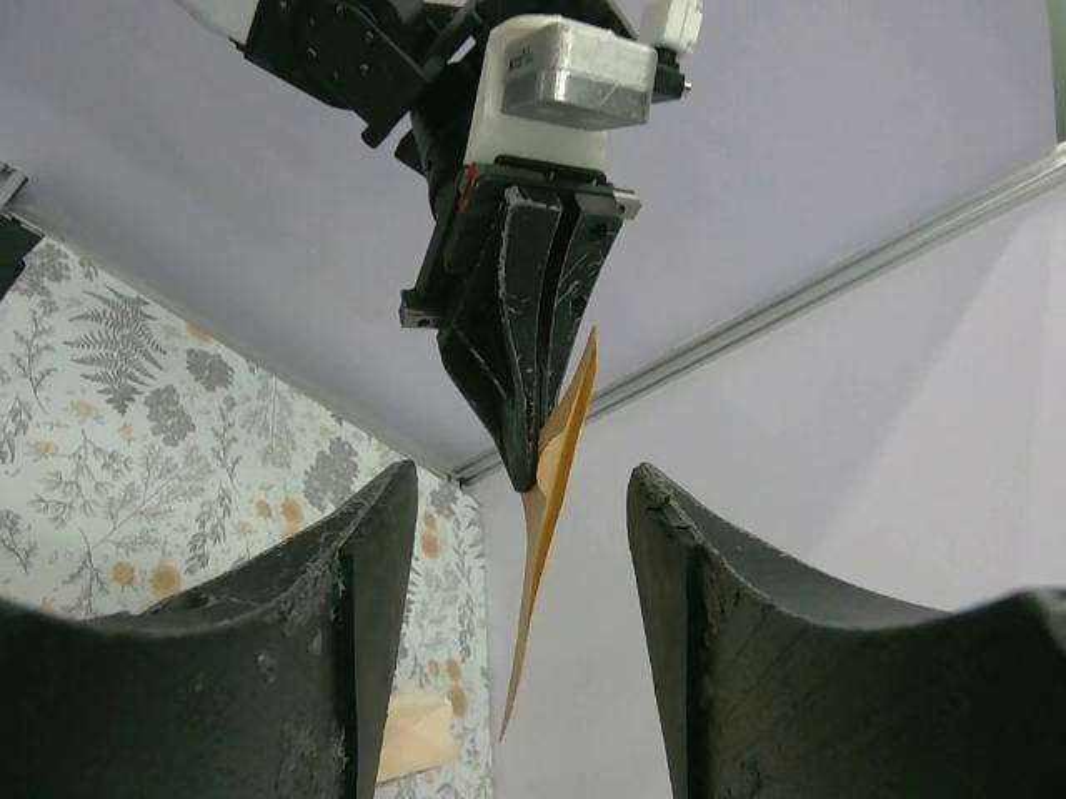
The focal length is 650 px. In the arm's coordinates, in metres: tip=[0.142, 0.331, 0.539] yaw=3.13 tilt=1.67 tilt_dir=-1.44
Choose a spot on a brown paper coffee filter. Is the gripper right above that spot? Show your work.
Brown paper coffee filter: at (560, 433)
Spot straight below the gripper: left of the image
Offset right in the image: about 0.056 m
Offset up in the image: about 0.077 m
Image right, in the arm's axes = (cos(yaw), sin(yaw)) = (cos(3.13), sin(3.13)) = (-1.000, 0.012)
Image up, in the arm's axes = (-sin(yaw), cos(yaw)) = (-0.012, -1.000)
Move = offset right * image right + offset up * image up = 0.056 * (-1.000, 0.012) + 0.077 * (-0.012, -1.000) = (-0.057, -0.076) m
Target = tip + move = (0.142, 0.331) + (-0.057, -0.076) = (0.085, 0.255) m
Distance to move = sqrt((-0.057)^2 + (-0.076)^2) = 0.095 m
Lined up (within 0.02 m)? 0.095 >= 0.02, so no
